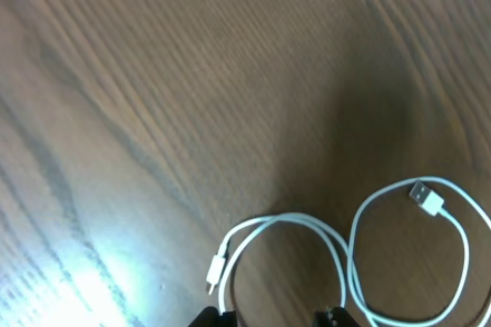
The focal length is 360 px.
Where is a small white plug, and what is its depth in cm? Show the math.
Position in the image: (424, 196)
Edges: (412, 188), (440, 208)
Span in pixels = √((440 - 412)² + (208 - 188)²) = 34 px
Physical span ≈ 2.5 cm
Distance from the camera = focal length · physical span / span in pixels = 360 · 2.5 / 34 = 26.5 cm
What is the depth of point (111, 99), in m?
0.224
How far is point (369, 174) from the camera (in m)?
0.253
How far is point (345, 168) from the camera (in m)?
0.250
